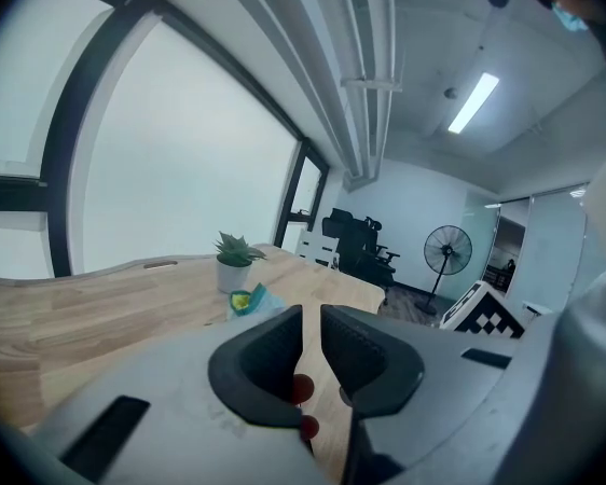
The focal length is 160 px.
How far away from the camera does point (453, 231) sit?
2.007 meters

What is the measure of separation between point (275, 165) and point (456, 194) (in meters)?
3.427

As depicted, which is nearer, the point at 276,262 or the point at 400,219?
the point at 276,262

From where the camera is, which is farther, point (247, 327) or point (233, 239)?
point (233, 239)

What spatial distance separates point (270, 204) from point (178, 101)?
1107 mm

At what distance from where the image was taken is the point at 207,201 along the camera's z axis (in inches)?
36.49

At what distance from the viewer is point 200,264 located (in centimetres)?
56.6

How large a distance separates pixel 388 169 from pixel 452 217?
1591mm

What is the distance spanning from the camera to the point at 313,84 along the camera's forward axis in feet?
2.808

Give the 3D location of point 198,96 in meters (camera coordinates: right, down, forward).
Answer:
(-0.560, -0.754, 0.577)

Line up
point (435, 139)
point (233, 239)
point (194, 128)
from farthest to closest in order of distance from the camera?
point (435, 139) → point (194, 128) → point (233, 239)

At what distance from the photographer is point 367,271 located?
220.1 cm

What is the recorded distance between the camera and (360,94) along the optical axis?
88.6 cm

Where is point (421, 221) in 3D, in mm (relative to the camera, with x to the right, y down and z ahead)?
(2268, -370, 2687)

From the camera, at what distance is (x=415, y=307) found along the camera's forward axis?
2.194 m

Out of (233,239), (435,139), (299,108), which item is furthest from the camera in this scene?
(435,139)

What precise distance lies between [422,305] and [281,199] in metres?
2.687

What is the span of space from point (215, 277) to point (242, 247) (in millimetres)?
157

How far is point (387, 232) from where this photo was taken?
2937mm

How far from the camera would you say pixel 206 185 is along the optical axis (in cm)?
87.8

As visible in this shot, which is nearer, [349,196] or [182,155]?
[182,155]

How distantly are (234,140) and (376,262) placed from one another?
2203mm

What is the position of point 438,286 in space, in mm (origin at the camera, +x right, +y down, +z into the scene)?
(2634, 912, 2603)
